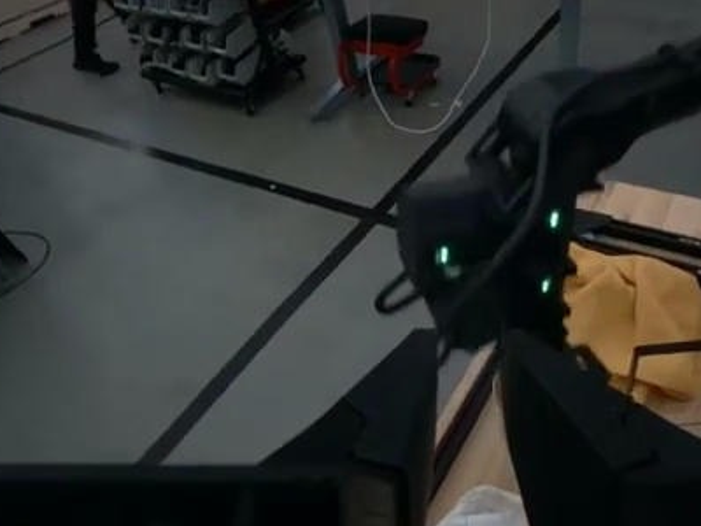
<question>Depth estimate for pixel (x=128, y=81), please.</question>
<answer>393.8 cm from the camera.</answer>
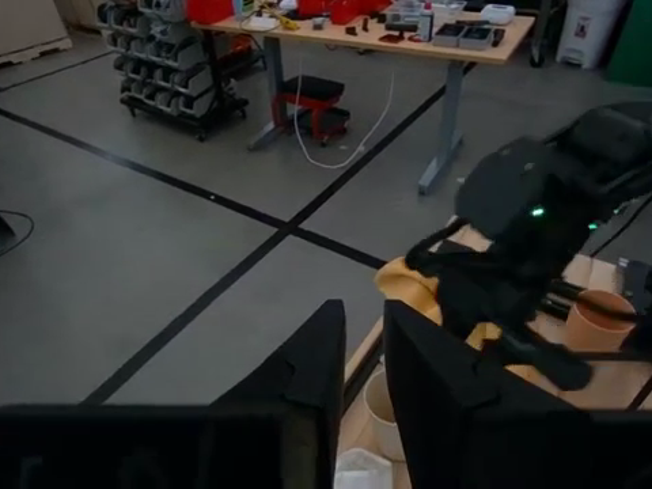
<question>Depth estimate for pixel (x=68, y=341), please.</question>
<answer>185.3 cm from the camera.</answer>
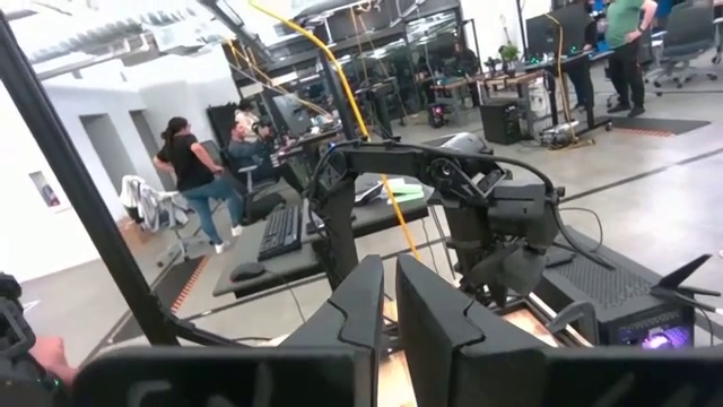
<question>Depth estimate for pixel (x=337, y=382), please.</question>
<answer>3.7 cm from the camera.</answer>
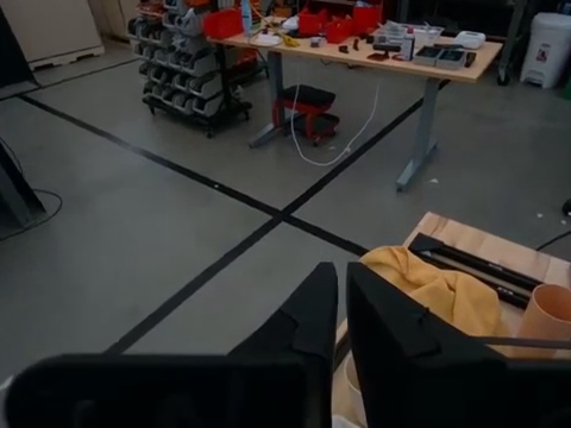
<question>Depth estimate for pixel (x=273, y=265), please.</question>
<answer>207.6 cm from the camera.</answer>
